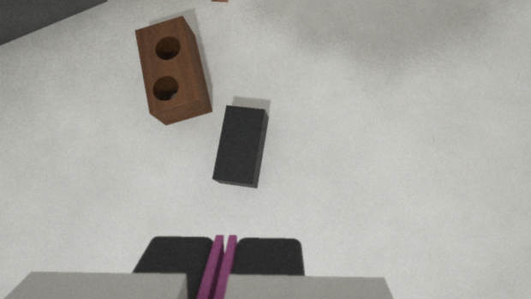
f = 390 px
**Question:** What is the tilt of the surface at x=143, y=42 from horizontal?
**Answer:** 0 deg.

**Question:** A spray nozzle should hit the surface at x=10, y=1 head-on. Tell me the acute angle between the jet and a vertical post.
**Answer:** 90 deg.

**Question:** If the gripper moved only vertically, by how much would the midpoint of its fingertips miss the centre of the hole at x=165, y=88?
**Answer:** 18 centimetres.

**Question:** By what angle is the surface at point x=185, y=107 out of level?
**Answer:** 89 deg.

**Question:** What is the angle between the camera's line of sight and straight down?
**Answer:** 15 deg.

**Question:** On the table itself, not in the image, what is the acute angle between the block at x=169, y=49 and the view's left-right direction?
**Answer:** 76 deg.

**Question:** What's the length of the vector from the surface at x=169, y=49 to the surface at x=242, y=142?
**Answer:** 13 centimetres.

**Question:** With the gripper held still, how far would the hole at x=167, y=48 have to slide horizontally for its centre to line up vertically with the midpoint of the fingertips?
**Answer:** 22 centimetres.

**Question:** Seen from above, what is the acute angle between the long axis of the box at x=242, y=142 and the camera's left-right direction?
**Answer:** 81 deg.

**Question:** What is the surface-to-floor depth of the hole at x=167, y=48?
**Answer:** 3 centimetres.

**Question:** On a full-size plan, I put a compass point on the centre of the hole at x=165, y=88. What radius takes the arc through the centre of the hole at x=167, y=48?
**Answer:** 4 centimetres.

